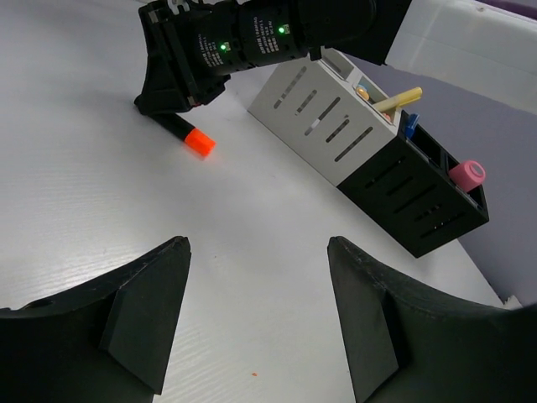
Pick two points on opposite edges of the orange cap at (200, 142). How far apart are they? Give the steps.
Real size ≈ 3.3 cm
Edge pixels: (189, 134), (211, 151)
Size in the image = √((211 − 189)² + (151 − 134)²) = 28 px
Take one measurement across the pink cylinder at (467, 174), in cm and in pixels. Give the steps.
Real size ≈ 4.1 cm
Edge pixels: (461, 164), (476, 187)
Size in the image = √((476 − 461)² + (187 − 164)²) = 27 px
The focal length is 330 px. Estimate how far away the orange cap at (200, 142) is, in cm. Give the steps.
Depth = focal length × real size / size in the image = 330 × 3.3 / 28 = 38.9 cm
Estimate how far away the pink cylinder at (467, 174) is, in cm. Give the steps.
Depth = focal length × real size / size in the image = 330 × 4.1 / 27 = 50.1 cm
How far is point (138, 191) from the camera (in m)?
0.326
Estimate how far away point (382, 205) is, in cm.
52.2
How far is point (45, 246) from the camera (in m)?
0.253
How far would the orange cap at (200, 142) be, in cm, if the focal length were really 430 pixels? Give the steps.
Depth = focal length × real size / size in the image = 430 × 3.3 / 28 = 50.7 cm
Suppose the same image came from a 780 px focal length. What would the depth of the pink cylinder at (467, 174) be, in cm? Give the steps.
Depth = focal length × real size / size in the image = 780 × 4.1 / 27 = 118.4 cm
